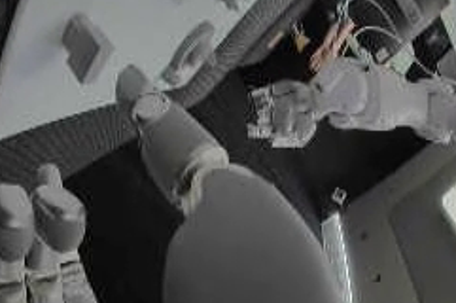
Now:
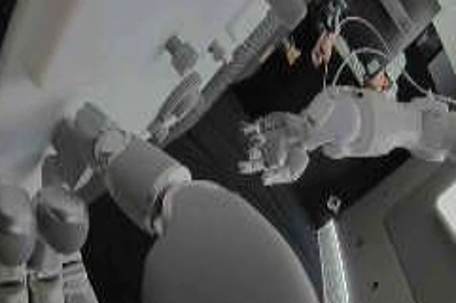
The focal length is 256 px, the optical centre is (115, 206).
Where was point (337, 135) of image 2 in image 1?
[344, 104]
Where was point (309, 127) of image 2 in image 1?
[317, 94]
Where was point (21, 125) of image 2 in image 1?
[56, 3]
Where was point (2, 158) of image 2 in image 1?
[34, 37]
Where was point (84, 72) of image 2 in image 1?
out of view
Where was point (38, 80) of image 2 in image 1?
out of view
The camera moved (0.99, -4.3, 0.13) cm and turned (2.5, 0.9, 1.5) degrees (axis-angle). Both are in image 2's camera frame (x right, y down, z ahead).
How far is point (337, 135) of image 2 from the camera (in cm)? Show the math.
Match in image 1: (344, 104)
Lens distortion: too large to triangulate
Estimated depth ≈ 34.8 cm
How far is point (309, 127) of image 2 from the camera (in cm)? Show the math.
Match in image 1: (317, 94)
Lens distortion: too large to triangulate
Estimated depth ≈ 38.2 cm
